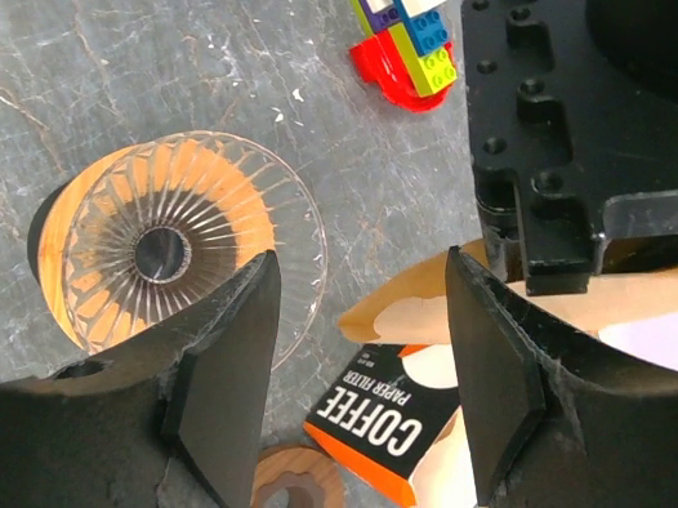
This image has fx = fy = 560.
[request] How far ahead, along the approach direction, is the filter @ (195, 204) from the gripper fingers? (Unit: meters) No need to be exact.
[reply] 0.07
[request] Where does the filter @ (195, 204) sit laterally compared with the fingertips? (Unit: meters) No need to be exact. Positive means right.
[reply] -0.08
